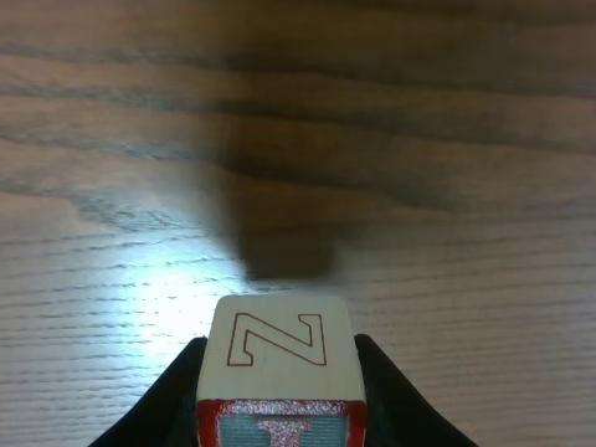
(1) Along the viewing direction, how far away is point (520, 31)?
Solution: About 11.0 centimeters
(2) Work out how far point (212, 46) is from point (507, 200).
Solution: About 9.6 centimeters
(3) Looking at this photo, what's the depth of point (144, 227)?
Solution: About 11.7 centimeters
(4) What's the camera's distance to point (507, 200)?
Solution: About 12.4 centimeters
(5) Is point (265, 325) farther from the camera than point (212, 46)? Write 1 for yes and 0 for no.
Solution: 0
